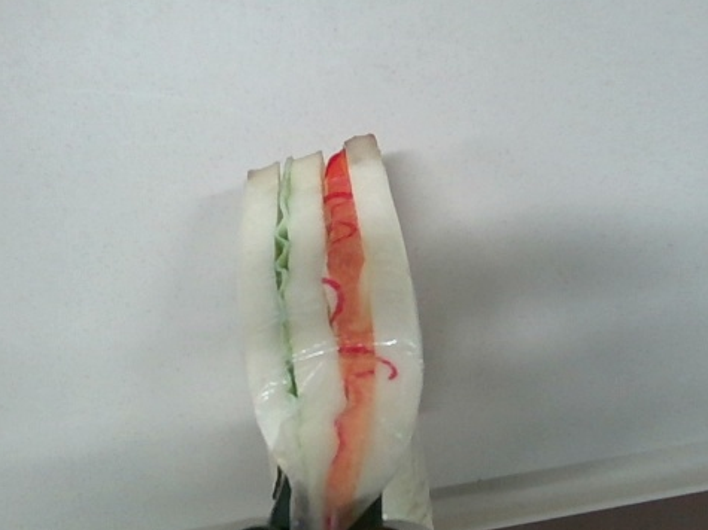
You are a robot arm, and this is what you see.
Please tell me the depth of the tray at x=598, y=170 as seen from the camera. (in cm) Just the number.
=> 22.8
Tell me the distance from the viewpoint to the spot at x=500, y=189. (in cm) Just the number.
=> 23.0
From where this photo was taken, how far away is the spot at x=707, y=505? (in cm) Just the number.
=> 25.4
